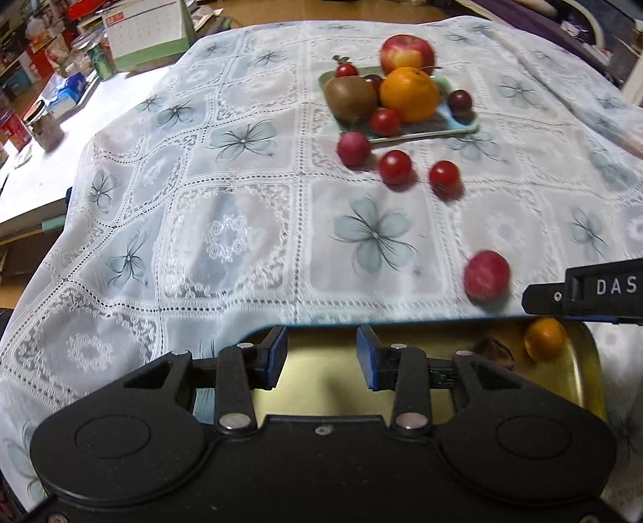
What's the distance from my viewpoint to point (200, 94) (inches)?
15 inches
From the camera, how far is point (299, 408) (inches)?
8 inches
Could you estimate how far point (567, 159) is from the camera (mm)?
299 millimeters
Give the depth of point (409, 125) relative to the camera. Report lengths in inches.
13 inches
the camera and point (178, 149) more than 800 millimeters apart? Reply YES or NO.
NO
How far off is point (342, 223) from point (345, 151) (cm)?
8 centimeters
